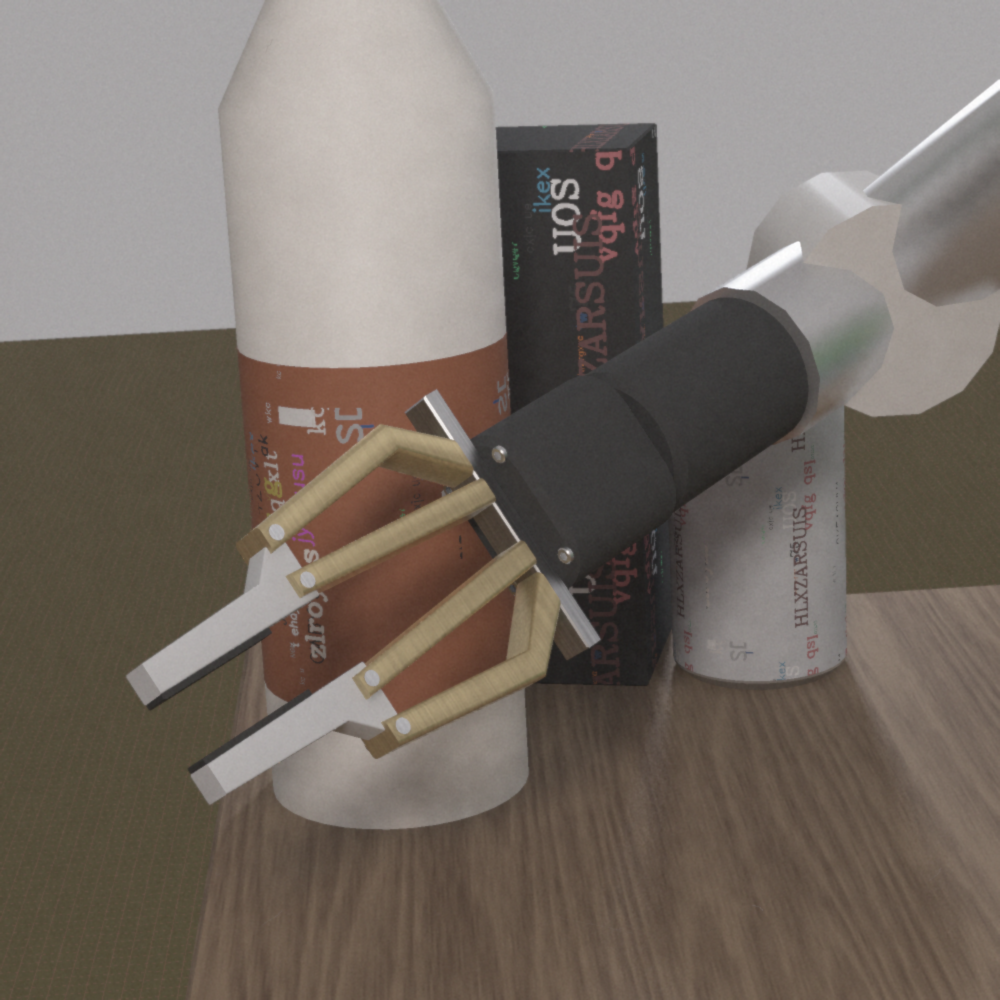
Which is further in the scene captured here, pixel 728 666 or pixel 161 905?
pixel 161 905

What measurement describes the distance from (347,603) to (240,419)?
3.756 m

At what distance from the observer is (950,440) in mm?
4104

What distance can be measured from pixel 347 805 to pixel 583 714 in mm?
124

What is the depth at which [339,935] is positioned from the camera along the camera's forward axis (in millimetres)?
726

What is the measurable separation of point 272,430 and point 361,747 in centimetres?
10.7

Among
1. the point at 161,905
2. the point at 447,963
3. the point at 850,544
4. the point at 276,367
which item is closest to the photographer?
the point at 447,963

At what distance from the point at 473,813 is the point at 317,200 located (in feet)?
0.689

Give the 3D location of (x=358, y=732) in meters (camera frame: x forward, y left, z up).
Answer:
(0.647, 0.037, -0.062)

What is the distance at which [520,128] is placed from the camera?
0.930 meters

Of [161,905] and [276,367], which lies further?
[161,905]

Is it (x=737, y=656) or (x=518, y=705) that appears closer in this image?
(x=518, y=705)

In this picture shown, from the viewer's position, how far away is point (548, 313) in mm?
884

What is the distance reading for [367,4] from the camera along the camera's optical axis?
0.745 metres

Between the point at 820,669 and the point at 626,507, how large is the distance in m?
0.228

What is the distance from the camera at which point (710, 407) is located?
0.727m

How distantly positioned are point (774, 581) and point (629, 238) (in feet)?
0.446

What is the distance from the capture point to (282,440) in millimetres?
775

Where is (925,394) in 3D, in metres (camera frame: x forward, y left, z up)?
(0.795, -0.138, 0.034)

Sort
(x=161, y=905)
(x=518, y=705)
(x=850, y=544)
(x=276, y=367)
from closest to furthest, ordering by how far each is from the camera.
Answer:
(x=276, y=367) → (x=518, y=705) → (x=161, y=905) → (x=850, y=544)

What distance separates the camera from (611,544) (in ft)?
2.302

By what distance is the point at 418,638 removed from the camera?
0.658 m

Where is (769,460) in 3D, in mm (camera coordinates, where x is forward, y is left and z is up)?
(879, -97, 14)
